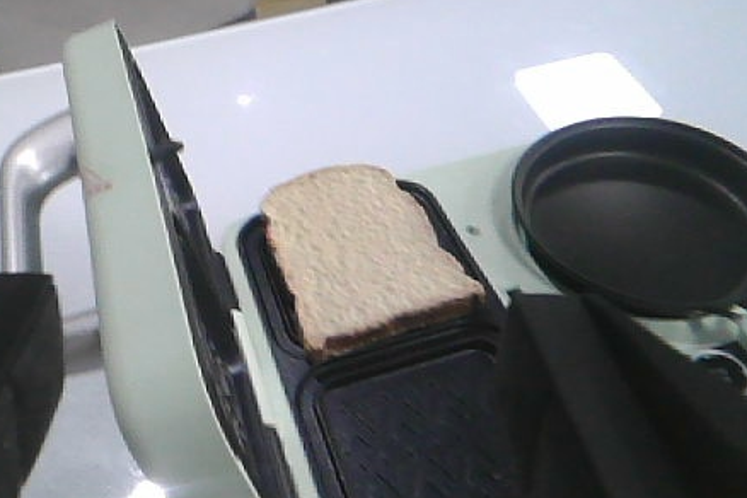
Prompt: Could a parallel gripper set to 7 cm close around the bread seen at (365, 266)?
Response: Nope.

